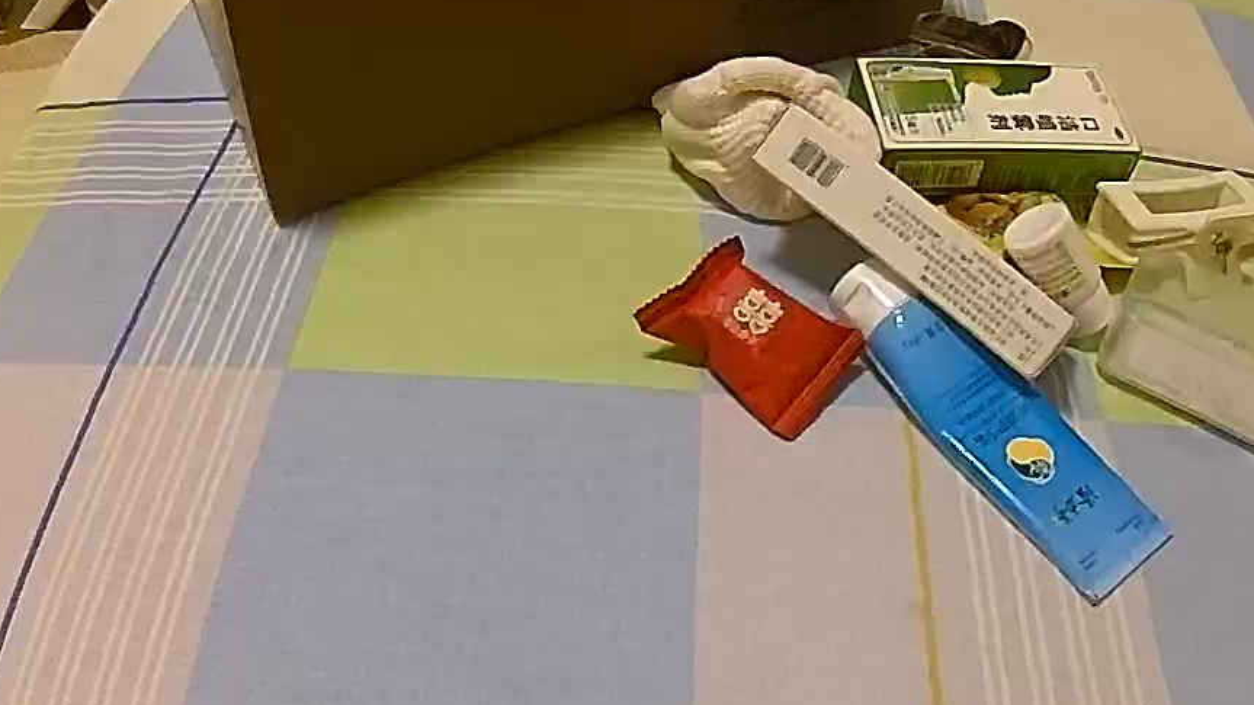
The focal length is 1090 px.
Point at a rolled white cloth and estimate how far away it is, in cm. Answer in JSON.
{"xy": [749, 121], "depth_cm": 39.9}
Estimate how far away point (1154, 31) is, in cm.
56.6
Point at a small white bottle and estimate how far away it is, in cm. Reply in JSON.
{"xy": [1051, 255], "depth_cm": 37.5}
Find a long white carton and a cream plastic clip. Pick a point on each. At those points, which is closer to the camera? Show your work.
Long white carton: at (921, 239), depth ~ 36.1 cm
Cream plastic clip: at (1177, 215), depth ~ 42.2 cm
Depths: 36.1 < 42.2
Answer: long white carton
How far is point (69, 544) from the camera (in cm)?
31.0
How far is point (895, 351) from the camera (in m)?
0.367
